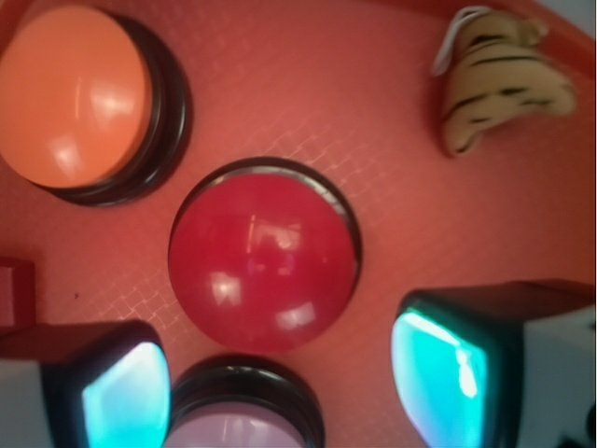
[INFO] distance camera to the spot at <153, 52>: 11.9 centimeters
[INFO] camera range to the spot at <385, 55>: 13.7 centimeters
[INFO] the spot at <322, 169> camera depth: 14.3 centimeters
[INFO] the spot at <226, 357> or the spot at <218, 275> in front: the spot at <218, 275>
[INFO] more remote of the spot at <480, 258> and the spot at <58, 155>: the spot at <480, 258>
[INFO] range the spot at <153, 52> to the spot at <58, 155>: 5.5 centimeters
[INFO] the spot at <480, 258>–the spot at <385, 55> distance: 10.7 centimeters
